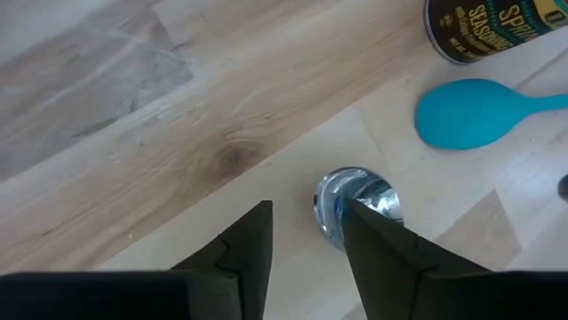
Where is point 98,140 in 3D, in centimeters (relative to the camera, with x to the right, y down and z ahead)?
(-7.1, -0.9, 10.8)

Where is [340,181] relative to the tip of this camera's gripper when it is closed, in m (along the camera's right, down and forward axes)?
(0.013, -0.011, 0.011)

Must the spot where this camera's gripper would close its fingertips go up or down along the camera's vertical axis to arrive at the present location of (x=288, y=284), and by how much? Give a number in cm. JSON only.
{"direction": "down", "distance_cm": 3.7}

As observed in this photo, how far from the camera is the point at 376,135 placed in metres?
0.14

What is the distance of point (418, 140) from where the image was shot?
0.490 feet

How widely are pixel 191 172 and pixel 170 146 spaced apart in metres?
0.01

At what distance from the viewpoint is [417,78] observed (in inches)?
5.82

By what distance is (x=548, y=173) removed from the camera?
0.587 feet

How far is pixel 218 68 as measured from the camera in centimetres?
11.9

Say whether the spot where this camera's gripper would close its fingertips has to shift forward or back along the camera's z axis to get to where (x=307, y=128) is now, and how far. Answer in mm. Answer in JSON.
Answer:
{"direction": "forward", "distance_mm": 22}

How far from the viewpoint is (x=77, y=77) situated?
105mm

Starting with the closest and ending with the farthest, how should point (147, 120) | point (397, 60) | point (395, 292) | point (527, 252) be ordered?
point (395, 292)
point (147, 120)
point (397, 60)
point (527, 252)

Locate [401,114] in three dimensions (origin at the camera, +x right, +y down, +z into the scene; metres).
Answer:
(0.059, -0.025, 0.146)

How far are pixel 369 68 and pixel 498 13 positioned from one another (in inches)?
2.14

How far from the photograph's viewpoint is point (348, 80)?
5.38 inches

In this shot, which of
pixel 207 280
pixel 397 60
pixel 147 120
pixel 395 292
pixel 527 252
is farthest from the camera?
pixel 527 252

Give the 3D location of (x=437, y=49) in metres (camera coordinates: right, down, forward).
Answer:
(0.080, -0.059, 0.150)

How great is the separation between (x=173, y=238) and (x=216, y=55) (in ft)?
0.25

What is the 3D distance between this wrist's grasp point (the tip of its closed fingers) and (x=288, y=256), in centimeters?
3.4

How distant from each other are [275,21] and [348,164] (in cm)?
7.2

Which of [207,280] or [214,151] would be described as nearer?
[207,280]

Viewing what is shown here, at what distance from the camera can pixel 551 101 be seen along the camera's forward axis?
0.17 metres

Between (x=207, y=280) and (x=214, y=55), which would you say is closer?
(x=207, y=280)

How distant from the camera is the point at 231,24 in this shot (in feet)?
0.39

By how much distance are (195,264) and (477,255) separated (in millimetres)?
169
